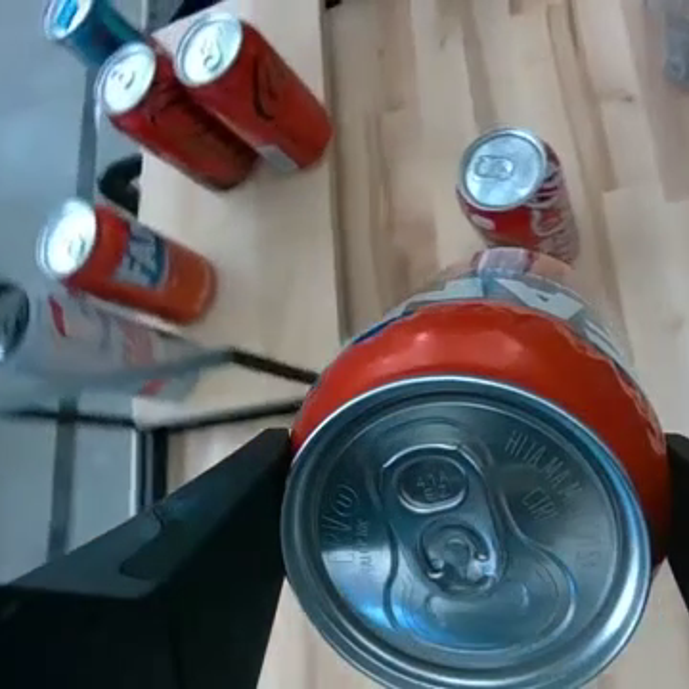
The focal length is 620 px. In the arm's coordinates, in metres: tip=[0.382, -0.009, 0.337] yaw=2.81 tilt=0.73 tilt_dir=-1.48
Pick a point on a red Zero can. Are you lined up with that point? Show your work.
Red Zero can: at (513, 184)
Going straight down, the gripper lands at: (476, 458)
Error right in the picture ≈ -0.030 m (measured parallel to the ground, though from here the point appears right of the landing spot)
Error up in the picture ≈ 0.186 m
Picture right, in the arm's axes = (cos(yaw), sin(yaw)) = (cos(2.81), sin(2.81)) = (-0.946, 0.326)
Picture up, in the arm's axes = (-sin(yaw), cos(yaw)) = (-0.326, -0.946)
Move = error right * picture right + error up * picture up = -0.030 * (-0.946, 0.326) + 0.186 * (-0.326, -0.946) = (-0.032, -0.186) m
Target = tip + move = (0.382, -0.009) + (-0.032, -0.186) = (0.350, -0.195) m
Distance to move = sqrt((-0.032)^2 + (-0.186)^2) = 0.189 m
Lined up (within 0.02 m)? 0.189 >= 0.02, so no
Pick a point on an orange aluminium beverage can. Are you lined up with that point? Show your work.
Orange aluminium beverage can: at (232, 69)
Going straight down, the gripper lands at: (476, 458)
Error right in the picture ≈ -0.199 m
Error up in the picture ≈ 0.280 m
Picture right, in the arm's axes = (cos(yaw), sin(yaw)) = (cos(2.81), sin(2.81)) = (-0.946, 0.326)
Picture up, in the arm's axes = (-sin(yaw), cos(yaw)) = (-0.326, -0.946)
Move = error right * picture right + error up * picture up = -0.199 * (-0.946, 0.326) + 0.280 * (-0.326, -0.946) = (0.097, -0.330) m
Target = tip + move = (0.382, -0.009) + (0.097, -0.330) = (0.479, -0.339) m
Distance to move = sqrt(0.097^2 + (-0.330)^2) = 0.344 m
Lined up (within 0.02 m)? 0.344 >= 0.02, so no
